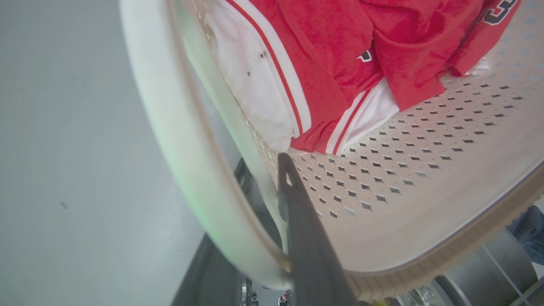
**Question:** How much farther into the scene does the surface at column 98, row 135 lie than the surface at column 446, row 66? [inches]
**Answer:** 5.7 inches

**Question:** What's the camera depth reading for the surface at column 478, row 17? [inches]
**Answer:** 7.7 inches

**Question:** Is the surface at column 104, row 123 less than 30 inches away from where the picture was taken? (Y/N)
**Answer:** Y

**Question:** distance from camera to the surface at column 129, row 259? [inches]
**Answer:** 16.1 inches

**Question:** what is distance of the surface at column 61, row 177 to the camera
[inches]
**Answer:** 14.4 inches

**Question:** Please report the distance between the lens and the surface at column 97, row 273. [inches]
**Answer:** 16.0 inches

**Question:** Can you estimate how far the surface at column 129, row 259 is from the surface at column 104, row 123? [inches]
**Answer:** 10.8 inches

